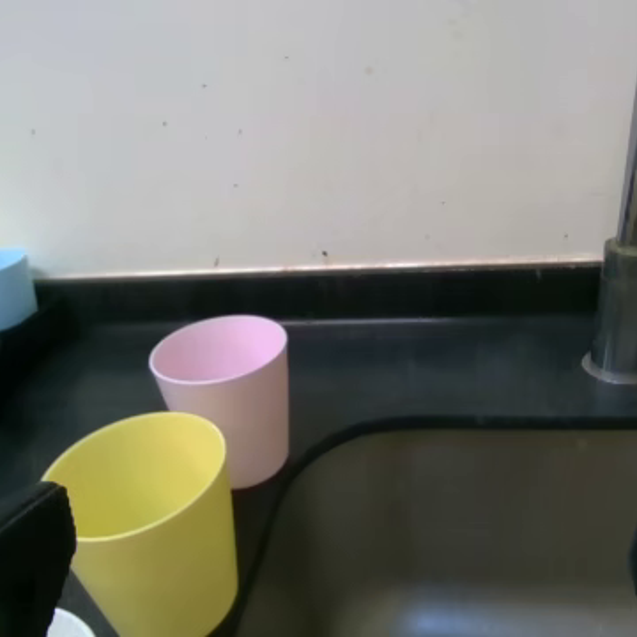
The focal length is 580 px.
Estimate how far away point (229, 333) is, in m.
0.347
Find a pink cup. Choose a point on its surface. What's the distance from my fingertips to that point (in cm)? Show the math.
Where the fingertips would meet: pixel (359, 502), depth ≈ 9.9 cm
Pink cup: pixel (216, 361), depth ≈ 34.8 cm
Ahead = object depth - fingertip depth = 34.8 - 9.9 = 24.9 cm
Right of the fingertips ≈ -8.5 cm
Down from the fingertips ≈ -0.8 cm
Total distance = √(ahead² + right² + down²) = √(24.9² + (-8.5)² + (-0.8)²) = 26.3 cm
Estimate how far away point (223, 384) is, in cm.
29.0
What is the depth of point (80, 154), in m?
0.481
